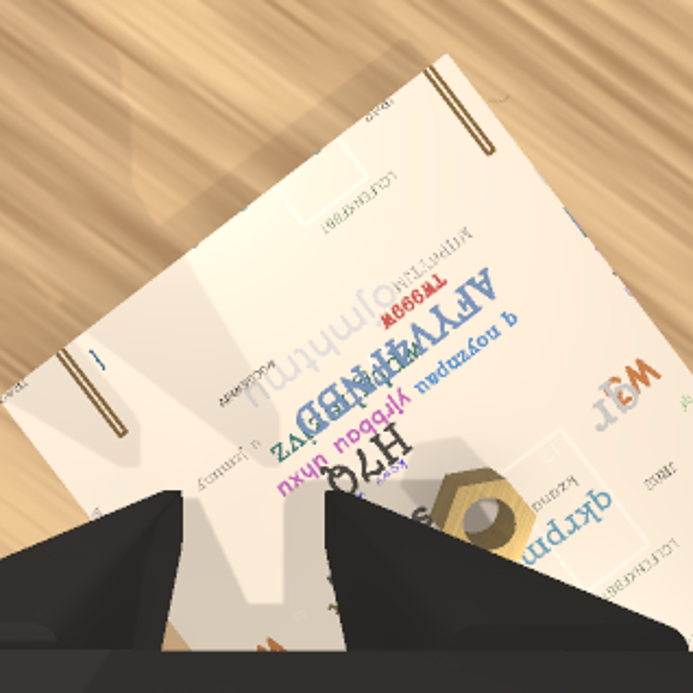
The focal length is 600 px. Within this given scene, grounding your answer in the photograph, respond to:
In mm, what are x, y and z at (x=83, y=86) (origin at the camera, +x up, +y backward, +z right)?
(69, -145, -69)

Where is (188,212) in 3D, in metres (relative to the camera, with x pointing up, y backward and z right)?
(0.036, -0.152, -0.042)

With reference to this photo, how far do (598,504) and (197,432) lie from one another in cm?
10.1

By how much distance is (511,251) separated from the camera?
155 millimetres

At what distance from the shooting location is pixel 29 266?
0.480 feet

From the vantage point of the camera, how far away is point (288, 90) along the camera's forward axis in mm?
154

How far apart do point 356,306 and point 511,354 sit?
1.58 inches

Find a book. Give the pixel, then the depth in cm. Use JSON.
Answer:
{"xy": [417, 378], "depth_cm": 15.4}

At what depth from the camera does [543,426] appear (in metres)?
0.160

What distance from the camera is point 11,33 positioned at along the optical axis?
0.461ft

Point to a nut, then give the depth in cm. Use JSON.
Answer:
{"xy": [508, 513], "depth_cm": 15.3}

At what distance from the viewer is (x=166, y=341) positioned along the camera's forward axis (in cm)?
14.3

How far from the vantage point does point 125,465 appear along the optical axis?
0.144 meters

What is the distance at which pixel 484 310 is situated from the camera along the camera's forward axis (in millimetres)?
155
